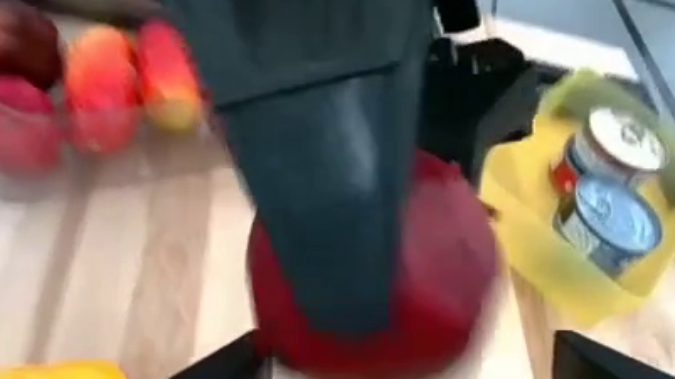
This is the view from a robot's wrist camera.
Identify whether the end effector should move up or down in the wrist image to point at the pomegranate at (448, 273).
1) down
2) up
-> 2) up
